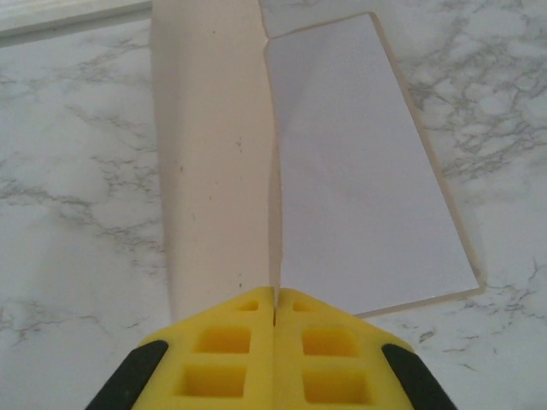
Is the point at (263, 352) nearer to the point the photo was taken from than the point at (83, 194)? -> Yes
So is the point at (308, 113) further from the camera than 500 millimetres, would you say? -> No
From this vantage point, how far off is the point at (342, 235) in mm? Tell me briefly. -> The point at (342, 235) sits about 289 millimetres away.
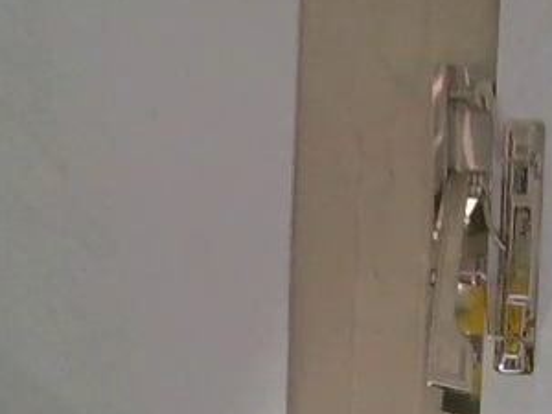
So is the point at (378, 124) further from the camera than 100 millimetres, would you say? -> Yes
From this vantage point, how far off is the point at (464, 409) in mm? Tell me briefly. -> The point at (464, 409) sits about 205 millimetres away.
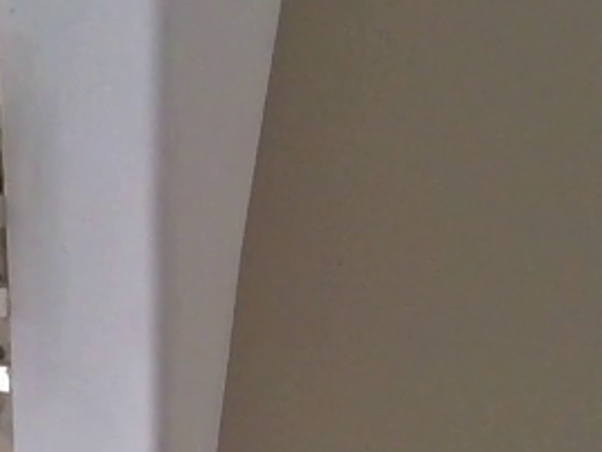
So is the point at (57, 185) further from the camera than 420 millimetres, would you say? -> No
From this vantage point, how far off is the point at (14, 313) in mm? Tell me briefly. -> The point at (14, 313) sits about 214 millimetres away.
